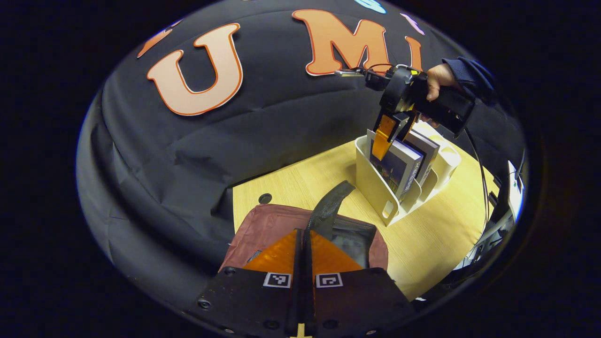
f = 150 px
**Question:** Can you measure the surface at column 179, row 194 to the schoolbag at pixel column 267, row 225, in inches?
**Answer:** 15.2

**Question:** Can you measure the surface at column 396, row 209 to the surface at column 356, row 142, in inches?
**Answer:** 9.3

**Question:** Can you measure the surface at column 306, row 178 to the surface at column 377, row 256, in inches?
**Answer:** 16.2

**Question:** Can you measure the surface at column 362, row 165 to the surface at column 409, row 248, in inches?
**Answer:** 12.7

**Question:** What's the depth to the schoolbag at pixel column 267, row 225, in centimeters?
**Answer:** 36.3

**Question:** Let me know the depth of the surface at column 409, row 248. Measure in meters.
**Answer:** 0.289

